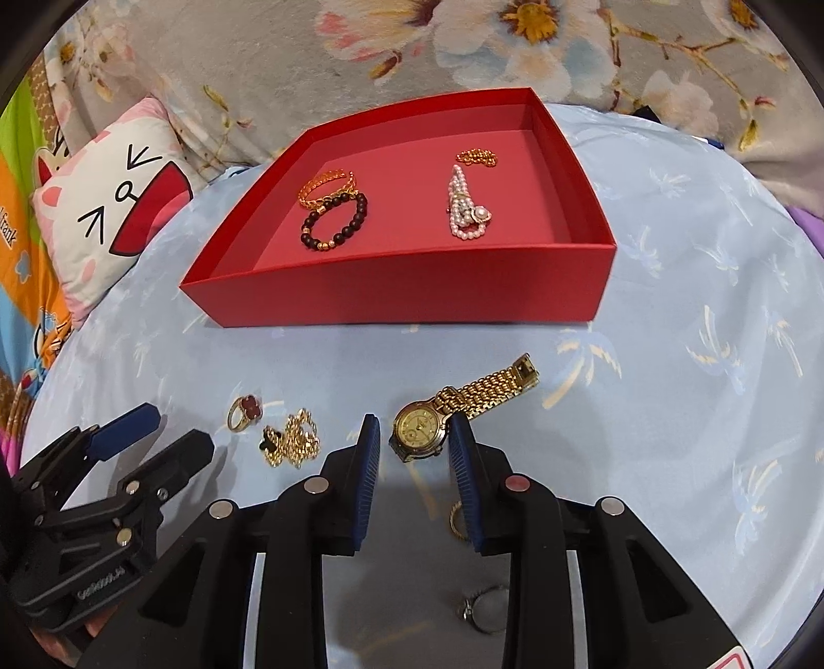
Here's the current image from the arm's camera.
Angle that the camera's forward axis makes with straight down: 40 deg
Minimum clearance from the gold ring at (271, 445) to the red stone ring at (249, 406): 0.8 cm
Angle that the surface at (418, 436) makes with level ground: 8 deg
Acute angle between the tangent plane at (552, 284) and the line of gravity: 5 deg
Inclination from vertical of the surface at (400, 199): 84 deg
